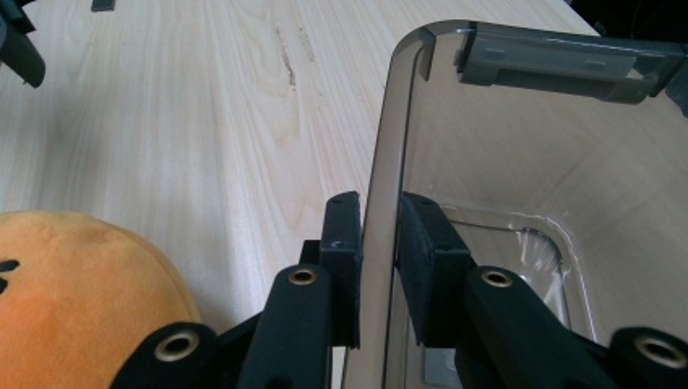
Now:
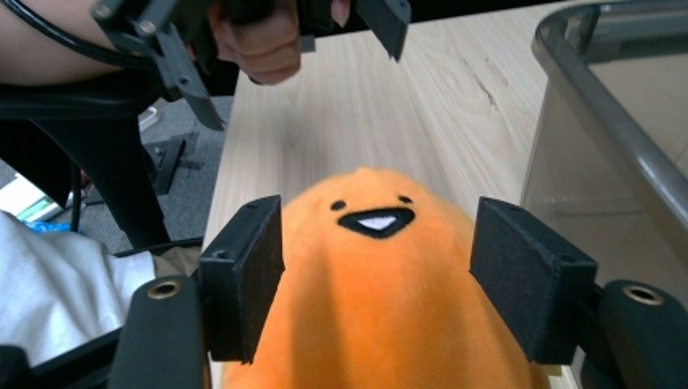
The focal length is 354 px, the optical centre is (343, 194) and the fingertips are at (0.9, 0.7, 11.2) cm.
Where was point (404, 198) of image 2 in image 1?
[13, 262]
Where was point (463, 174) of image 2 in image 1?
[240, 168]
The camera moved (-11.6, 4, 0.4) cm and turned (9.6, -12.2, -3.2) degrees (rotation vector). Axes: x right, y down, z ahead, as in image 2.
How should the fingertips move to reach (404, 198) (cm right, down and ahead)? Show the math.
Match in image 1: (13, 262)
Lens distortion: small
Without the rotation = (13, 262) rotated by (-9.6, 12.2, 3.2) degrees = (119, 296)
Shift in x = 119 − 404 = -285 px
Pixels from centre = 119 − 343 = -224 px
Depth = (focal length × move right − pixels from centre × move ahead) / shift = (354 × (-11.6) − (-224) × 0.4) / (-285) = (-4106.4 − (-89.6)) / (-285) = -4016.8 / (-285) = 14.1 cm
Right of the camera = (x − centre x) × depth / focal length = (404 − 343) × 14.1 / 354 = 2.4 cm
Down from the camera = (y − centre y) × depth / focal length = (198 − 194) × 14.1 / 354 = 0.2 cm
Offset = (right, down, depth) − fingertips = (2.4, 0.2, 14.1) − (0.9, 0.7, 11.2) = (1.5, -0.5, 2.9) cm
Is that point where the fingertips would close? no
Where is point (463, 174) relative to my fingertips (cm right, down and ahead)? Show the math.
Match in image 1: (240, 168)
Lens distortion: small
Without the rotation = (240, 168) rotated by (-9.6, 12.2, 3.2) degrees = (318, 224)
Shift in x = 318 − 463 = -145 px
Pixels from centre = 318 − 343 = -25 px
Depth = (focal length × move right − pixels from centre × move ahead) / shift = (354 × (-11.6) − (-25) × 0.4) / (-145) = (-4106.4 − (-10)) / (-145) = -4096.4 / (-145) = 28.3 cm
Right of the camera = (x − centre x) × depth / focal length = (463 − 343) × 28.3 / 354 = 9.6 cm
Down from the camera = (y − centre y) × depth / focal length = (174 − 194) × 28.3 / 354 = -1.6 cm
Offset = (right, down, depth) − fingertips = (9.6, -1.6, 28.3) − (0.9, 0.7, 11.2) = (8.7, -2.3, 17.1) cm
Is that point where the fingertips would close? no
